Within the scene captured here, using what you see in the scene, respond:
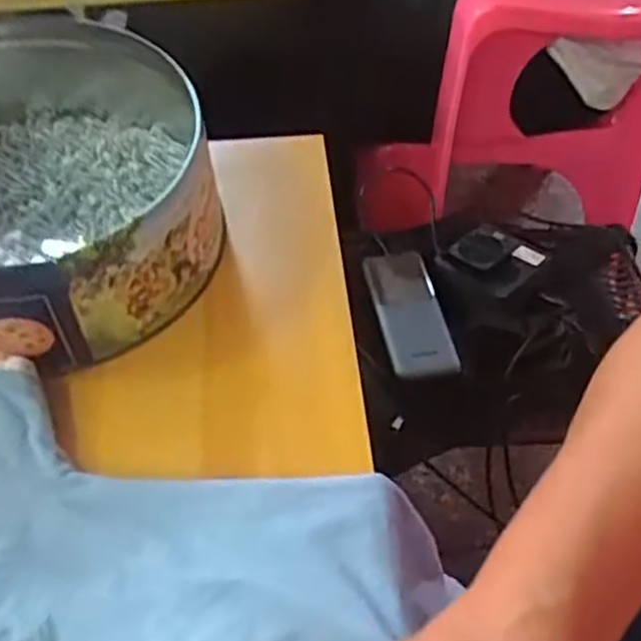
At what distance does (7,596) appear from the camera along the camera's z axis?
30.2cm

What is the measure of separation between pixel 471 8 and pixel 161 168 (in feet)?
1.334

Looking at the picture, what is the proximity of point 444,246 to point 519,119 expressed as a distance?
23.6 centimetres

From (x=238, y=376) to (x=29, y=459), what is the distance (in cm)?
10.1

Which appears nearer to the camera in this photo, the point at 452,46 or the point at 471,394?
the point at 471,394

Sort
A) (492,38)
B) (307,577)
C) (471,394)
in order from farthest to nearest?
(492,38) > (471,394) > (307,577)

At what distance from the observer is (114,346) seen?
377mm

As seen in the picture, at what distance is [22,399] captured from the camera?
1.141 ft

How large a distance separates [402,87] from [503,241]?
0.256 meters

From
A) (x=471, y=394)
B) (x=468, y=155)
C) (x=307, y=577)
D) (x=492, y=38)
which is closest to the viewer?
(x=307, y=577)

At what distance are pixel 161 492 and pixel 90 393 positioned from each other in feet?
0.246

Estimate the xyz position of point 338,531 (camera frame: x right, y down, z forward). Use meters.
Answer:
(0.007, 0.086, 0.308)

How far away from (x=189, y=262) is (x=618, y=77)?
0.588 m

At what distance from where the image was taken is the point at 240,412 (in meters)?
0.379

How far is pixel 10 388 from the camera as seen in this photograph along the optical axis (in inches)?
13.82

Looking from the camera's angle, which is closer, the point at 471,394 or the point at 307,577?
the point at 307,577

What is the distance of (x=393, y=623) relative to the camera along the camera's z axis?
11.32 inches

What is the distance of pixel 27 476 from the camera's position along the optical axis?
33.0cm

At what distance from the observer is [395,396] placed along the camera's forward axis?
0.578 m

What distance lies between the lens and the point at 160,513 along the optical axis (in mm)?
316

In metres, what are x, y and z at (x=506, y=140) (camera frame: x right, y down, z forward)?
(0.204, -0.195, 0.844)

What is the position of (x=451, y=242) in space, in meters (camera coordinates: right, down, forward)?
(0.113, -0.066, 0.660)

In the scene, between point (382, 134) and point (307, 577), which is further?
point (382, 134)
